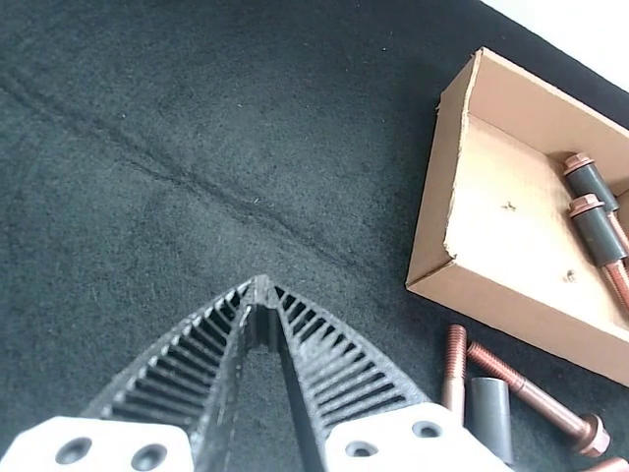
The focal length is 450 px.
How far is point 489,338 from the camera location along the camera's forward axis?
24.5cm

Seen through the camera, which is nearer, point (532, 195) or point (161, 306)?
point (161, 306)

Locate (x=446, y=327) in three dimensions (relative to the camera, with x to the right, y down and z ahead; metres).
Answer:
(0.077, 0.054, 0.244)

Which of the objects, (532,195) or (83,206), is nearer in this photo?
(83,206)

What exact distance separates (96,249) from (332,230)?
0.398 feet

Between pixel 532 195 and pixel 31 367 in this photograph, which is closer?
pixel 31 367

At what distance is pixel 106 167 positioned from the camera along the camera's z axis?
0.230m

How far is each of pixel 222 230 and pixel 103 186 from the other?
6.2 cm

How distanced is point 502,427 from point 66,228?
0.221 meters

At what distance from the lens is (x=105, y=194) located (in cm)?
22.2

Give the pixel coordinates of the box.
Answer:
(440, 196)

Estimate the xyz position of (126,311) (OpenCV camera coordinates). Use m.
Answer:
(-0.078, 0.036, 0.196)

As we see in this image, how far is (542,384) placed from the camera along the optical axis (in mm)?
242

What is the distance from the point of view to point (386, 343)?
0.231 metres

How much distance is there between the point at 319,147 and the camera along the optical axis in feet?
0.925

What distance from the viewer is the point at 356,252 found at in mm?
252

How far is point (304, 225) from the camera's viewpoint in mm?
249

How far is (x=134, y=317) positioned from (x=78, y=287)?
0.091ft
